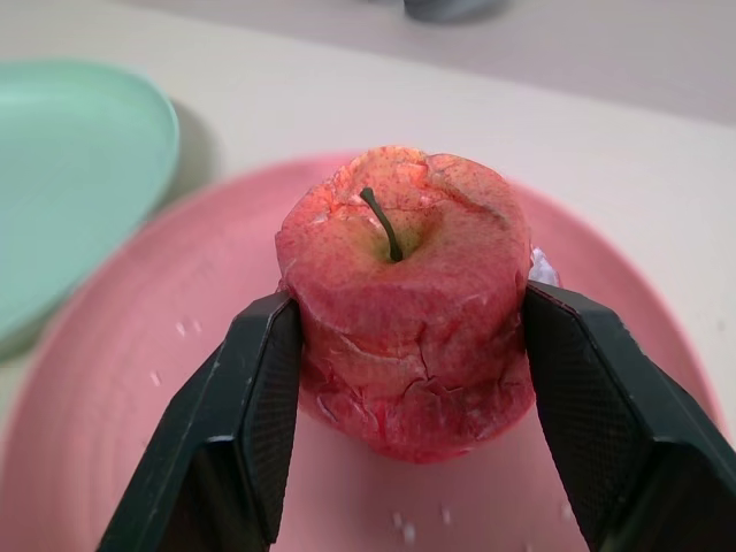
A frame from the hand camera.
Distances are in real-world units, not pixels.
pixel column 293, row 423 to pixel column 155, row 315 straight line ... 9.4 cm
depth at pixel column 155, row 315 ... 16.0 cm
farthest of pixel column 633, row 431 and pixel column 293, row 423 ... Pixel column 293, row 423
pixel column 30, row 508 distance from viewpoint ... 12.1 cm
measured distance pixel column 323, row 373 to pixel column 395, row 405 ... 1.6 cm
